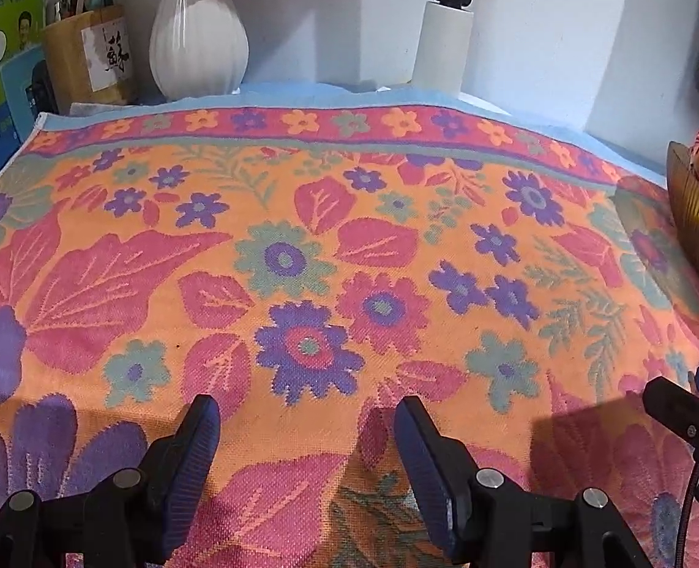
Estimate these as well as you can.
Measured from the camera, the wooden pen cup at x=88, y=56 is 241 mm away.
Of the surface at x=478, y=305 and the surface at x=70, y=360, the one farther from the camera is the surface at x=478, y=305.
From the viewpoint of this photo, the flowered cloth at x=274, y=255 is 171 mm away.
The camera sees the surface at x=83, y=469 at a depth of 91 mm.
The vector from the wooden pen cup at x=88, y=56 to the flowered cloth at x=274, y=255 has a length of 293 mm.
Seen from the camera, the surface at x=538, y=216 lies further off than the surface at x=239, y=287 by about 70 mm.
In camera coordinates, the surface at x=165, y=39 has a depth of 242 mm.
